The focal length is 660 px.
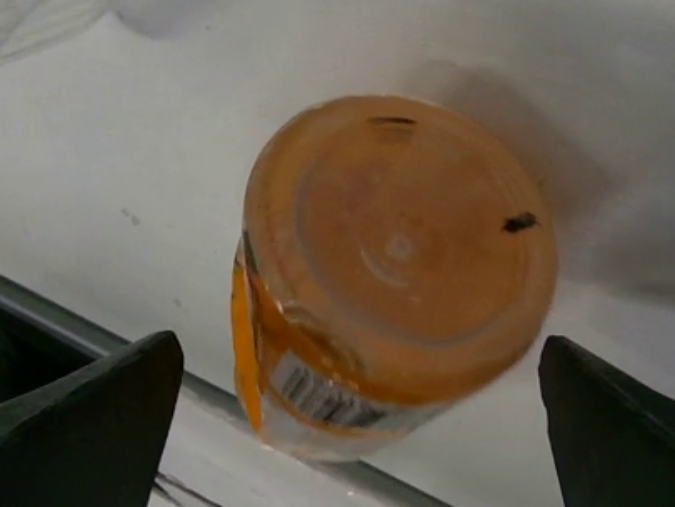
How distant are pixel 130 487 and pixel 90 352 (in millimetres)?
238

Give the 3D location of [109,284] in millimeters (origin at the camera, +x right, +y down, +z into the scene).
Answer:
(-103, 14, 303)

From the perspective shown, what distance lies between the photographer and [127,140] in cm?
23.2

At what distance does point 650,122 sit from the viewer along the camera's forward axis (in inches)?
4.92

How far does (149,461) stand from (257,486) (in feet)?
0.655

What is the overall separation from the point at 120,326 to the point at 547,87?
24.8cm

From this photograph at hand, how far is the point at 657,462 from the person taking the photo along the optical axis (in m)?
0.082

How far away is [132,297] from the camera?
29.7 centimetres

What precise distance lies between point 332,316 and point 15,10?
94 millimetres

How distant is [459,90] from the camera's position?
14.6 cm

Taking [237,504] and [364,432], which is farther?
[237,504]

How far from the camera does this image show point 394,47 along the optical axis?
5.90 inches

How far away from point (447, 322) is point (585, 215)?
5.0cm

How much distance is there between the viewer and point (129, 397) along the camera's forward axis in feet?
0.401

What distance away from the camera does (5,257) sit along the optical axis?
0.358 metres

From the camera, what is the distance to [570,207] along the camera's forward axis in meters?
0.146

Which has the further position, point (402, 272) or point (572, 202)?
point (572, 202)

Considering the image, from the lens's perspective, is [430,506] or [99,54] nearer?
[99,54]

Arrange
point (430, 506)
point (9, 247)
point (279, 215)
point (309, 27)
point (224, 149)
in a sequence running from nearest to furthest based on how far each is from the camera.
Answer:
point (279, 215) < point (309, 27) < point (224, 149) < point (430, 506) < point (9, 247)

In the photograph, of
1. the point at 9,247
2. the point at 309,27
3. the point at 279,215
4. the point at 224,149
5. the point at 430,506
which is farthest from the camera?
the point at 9,247

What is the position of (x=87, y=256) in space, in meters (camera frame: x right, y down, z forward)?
(-0.112, 0.001, 0.301)

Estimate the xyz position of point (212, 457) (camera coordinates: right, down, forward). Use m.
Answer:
(-0.062, 0.103, 0.331)

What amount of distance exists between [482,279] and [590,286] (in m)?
0.045
